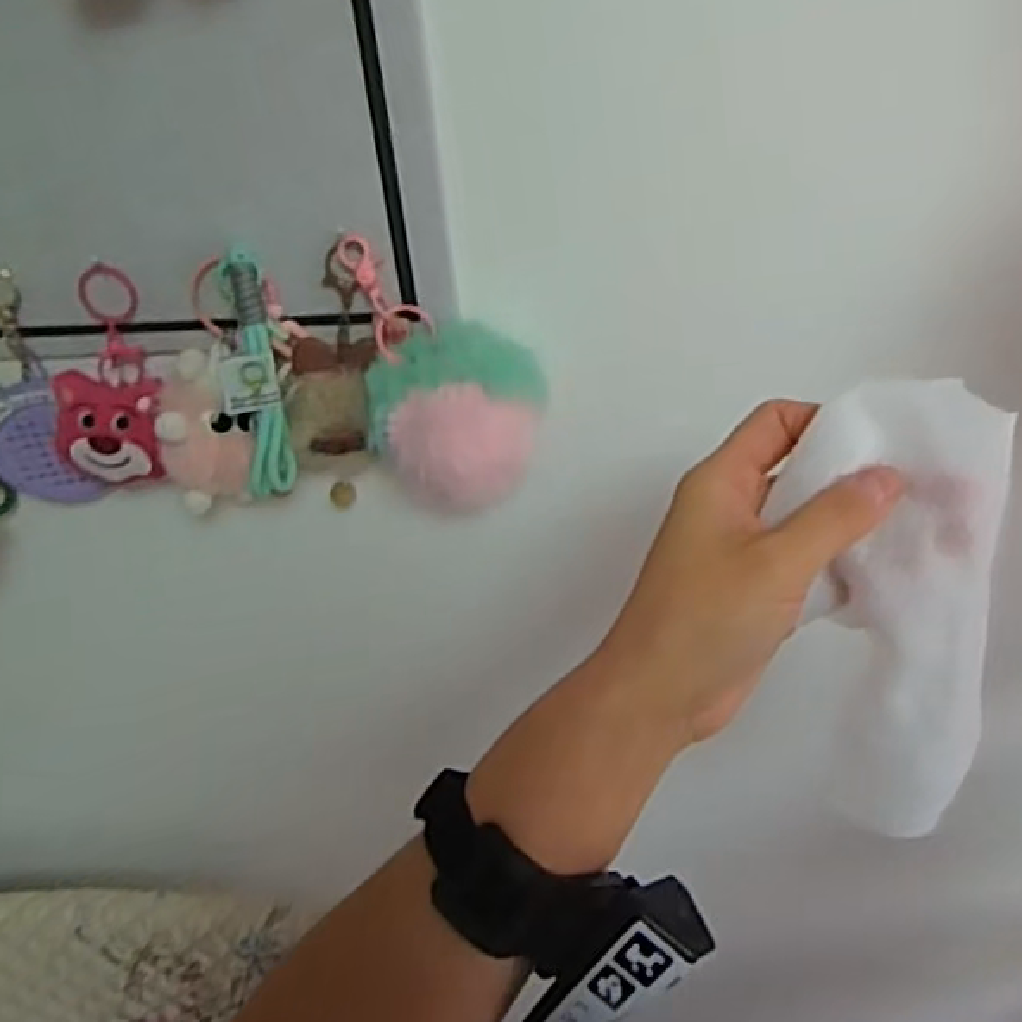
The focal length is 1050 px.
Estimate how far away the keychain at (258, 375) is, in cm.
52.8
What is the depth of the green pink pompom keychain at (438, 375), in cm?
52.3
